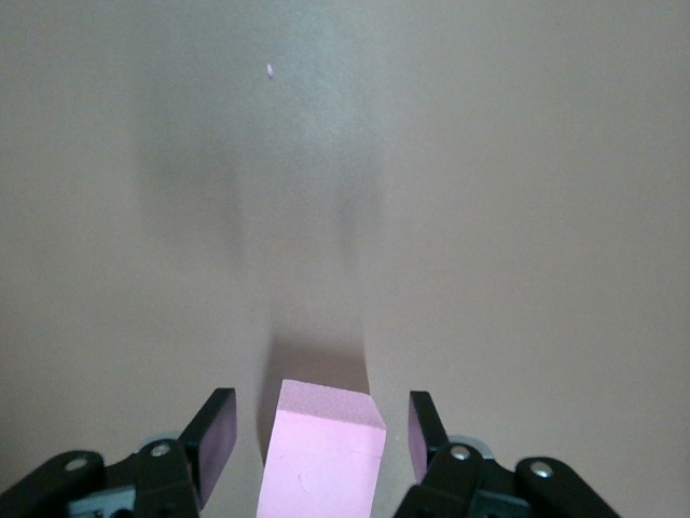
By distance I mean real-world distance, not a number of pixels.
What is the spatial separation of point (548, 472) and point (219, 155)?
244 millimetres

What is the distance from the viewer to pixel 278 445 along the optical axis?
0.217 metres

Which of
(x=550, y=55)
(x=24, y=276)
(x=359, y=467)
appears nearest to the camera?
(x=359, y=467)

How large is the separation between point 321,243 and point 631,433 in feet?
0.870

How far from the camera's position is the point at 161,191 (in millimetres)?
264

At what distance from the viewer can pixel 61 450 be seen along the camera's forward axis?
261 millimetres

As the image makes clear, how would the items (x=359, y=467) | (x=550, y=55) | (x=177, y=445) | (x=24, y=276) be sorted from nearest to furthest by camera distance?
(x=177, y=445)
(x=359, y=467)
(x=24, y=276)
(x=550, y=55)

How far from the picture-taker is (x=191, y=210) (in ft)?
0.876

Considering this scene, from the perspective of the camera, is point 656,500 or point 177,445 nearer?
point 177,445

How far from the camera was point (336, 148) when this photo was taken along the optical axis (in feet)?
0.907

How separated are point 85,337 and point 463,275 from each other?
24.9 cm

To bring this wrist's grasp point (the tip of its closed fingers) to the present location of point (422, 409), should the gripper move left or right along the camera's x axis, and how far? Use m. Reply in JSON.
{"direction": "right", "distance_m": 0.035}

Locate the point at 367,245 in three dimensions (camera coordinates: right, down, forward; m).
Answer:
(0.013, -0.012, 0.280)

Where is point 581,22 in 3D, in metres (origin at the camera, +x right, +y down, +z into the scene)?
(0.166, -0.171, 0.294)

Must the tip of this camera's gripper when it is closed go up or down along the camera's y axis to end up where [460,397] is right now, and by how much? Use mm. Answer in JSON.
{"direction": "down", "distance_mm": 31}

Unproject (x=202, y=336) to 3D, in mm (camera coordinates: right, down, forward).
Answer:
(-94, 47, 269)

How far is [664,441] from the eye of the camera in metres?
0.307

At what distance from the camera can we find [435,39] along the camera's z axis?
0.283m

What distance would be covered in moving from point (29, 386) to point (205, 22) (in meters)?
0.255

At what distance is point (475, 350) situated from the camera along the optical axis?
0.950 feet

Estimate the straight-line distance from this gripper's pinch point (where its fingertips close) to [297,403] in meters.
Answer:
0.073

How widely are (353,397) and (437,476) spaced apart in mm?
170

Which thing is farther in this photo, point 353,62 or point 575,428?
point 575,428

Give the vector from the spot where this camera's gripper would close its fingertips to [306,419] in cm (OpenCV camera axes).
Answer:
(-1.1, 1.9, 5.4)

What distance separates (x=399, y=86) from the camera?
280 millimetres

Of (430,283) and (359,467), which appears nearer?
(359,467)

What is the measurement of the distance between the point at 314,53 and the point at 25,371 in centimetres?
27.3
